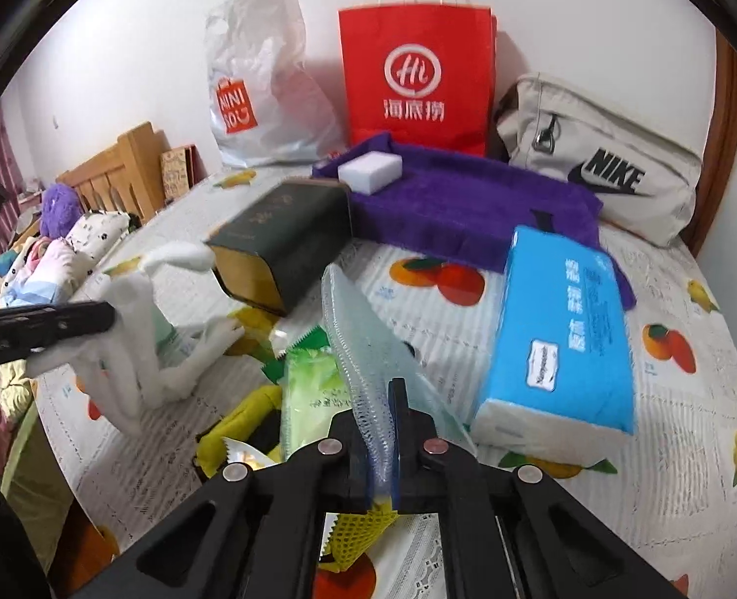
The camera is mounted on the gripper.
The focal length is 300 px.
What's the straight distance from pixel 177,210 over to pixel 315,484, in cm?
Around 50.1 centimeters
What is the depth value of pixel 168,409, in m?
Around 0.177 meters
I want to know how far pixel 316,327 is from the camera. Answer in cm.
Around 21.1 centimeters
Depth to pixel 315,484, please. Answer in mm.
Around 62 millimeters
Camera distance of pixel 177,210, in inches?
Around 16.2 inches
